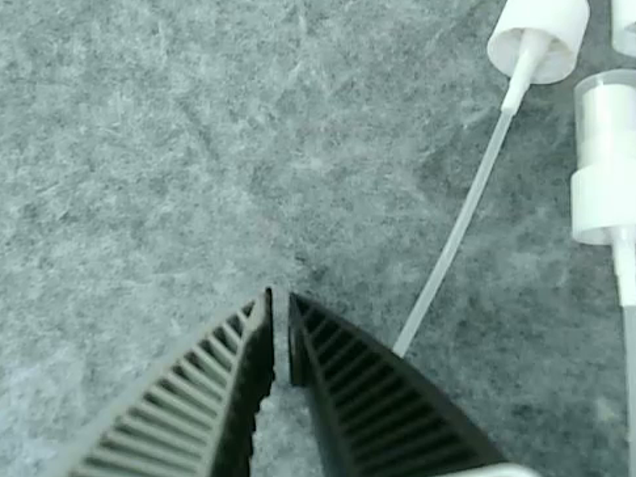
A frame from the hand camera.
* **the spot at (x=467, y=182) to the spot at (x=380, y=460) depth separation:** 7 cm.
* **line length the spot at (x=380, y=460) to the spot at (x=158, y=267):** 9 cm.
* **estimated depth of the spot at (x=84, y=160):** 17 cm.
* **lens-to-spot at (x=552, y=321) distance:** 15 cm.
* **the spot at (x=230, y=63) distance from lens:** 17 cm.
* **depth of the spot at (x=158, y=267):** 16 cm.
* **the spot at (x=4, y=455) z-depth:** 15 cm.
